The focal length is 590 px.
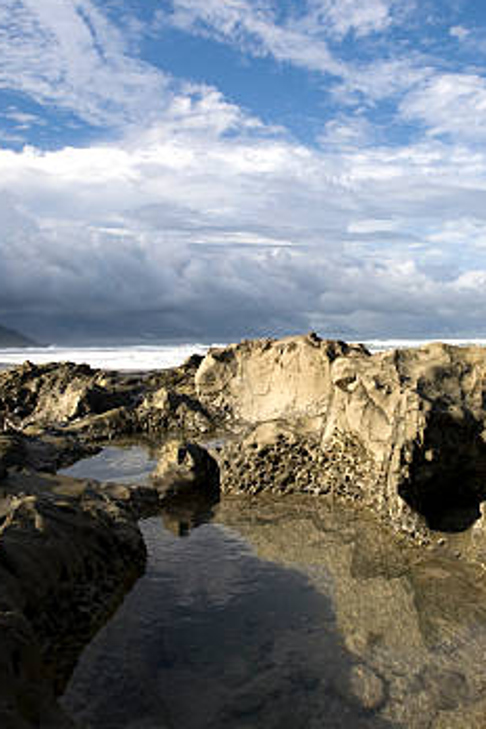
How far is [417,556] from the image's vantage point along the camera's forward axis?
5633mm

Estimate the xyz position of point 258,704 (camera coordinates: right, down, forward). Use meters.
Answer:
(0.12, 2.04, 3.65)

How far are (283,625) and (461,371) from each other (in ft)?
13.3

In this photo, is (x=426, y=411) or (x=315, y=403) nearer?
(x=426, y=411)

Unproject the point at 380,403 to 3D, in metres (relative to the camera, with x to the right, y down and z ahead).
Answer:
(1.64, 0.47, 6.80)

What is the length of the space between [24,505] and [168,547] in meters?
1.69

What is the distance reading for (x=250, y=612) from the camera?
15.8ft

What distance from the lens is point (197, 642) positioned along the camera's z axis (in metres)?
4.42

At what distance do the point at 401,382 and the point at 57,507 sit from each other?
3.89 meters

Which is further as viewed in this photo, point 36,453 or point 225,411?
point 225,411

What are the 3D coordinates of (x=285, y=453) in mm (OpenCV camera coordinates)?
(611, 1206, 7929)

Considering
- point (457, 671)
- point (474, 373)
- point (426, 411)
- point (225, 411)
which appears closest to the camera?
point (457, 671)

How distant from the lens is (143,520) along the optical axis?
7268 millimetres

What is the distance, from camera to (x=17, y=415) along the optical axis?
17100 millimetres

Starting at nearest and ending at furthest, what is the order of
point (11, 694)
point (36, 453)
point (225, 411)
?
point (11, 694), point (36, 453), point (225, 411)

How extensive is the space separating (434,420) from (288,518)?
6.98ft

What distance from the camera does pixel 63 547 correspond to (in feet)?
16.4

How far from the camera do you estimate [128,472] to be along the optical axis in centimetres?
991

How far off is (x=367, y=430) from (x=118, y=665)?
3.73 metres

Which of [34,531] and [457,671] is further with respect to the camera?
[34,531]

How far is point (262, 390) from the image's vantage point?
13.0m

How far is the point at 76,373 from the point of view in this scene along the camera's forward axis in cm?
1811

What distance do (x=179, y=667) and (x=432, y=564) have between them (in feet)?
8.39
